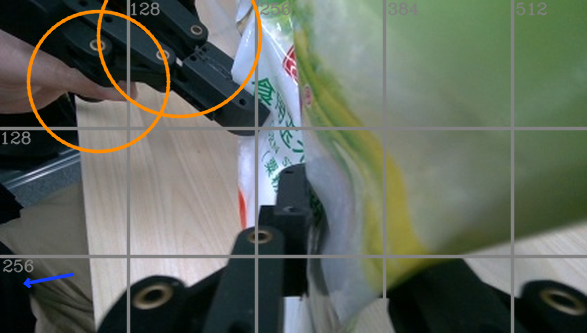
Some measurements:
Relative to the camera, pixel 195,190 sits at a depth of 23.5 centimeters.
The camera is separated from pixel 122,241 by 21.8 centimeters.
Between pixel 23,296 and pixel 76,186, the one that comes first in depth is pixel 23,296.
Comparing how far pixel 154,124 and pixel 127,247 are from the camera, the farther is pixel 154,124.
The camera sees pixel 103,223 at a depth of 22.9 centimeters.
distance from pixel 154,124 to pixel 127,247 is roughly 12.1 centimeters
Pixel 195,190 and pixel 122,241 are 6.2 centimeters apart.
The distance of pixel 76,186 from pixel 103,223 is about 16.8 centimeters.
